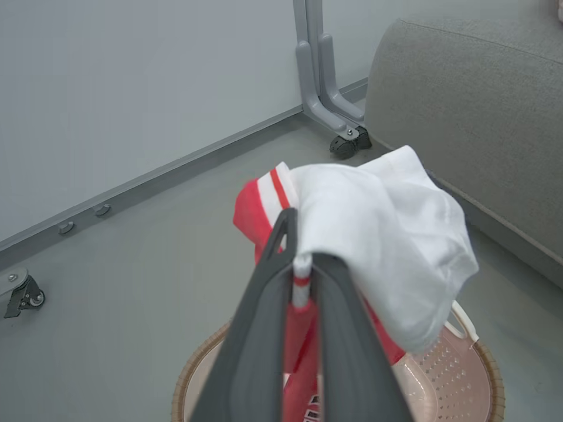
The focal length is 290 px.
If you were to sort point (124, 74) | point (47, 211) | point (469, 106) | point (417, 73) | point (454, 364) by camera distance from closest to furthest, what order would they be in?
point (454, 364) < point (469, 106) < point (417, 73) < point (124, 74) < point (47, 211)

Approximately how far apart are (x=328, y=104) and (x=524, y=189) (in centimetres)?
53.0

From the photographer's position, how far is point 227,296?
1.706 ft

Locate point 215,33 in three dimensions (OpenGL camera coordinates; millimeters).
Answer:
(-132, 357, -563)

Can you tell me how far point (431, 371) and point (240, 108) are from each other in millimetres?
632

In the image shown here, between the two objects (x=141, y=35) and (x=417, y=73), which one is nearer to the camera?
(x=417, y=73)

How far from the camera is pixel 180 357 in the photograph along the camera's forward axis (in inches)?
18.26

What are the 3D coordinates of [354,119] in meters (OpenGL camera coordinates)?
(0.189, 0.237, -0.723)

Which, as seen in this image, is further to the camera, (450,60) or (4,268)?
(4,268)

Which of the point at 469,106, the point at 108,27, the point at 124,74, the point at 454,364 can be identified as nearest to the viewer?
the point at 454,364

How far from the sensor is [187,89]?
1.969ft

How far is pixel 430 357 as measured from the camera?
0.35 meters

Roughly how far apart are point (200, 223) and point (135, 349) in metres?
0.27

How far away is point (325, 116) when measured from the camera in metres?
0.72

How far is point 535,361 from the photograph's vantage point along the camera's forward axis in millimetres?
376

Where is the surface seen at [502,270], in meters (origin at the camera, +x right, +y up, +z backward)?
(0.374, -0.101, -0.465)

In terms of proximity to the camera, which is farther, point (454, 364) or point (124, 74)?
point (124, 74)

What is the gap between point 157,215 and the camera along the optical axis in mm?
683

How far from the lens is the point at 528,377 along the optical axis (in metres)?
0.37

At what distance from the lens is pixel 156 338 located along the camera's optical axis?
490mm

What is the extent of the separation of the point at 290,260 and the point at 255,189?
0.06m

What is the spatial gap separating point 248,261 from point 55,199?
42.2 centimetres

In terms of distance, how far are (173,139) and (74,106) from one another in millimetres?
192
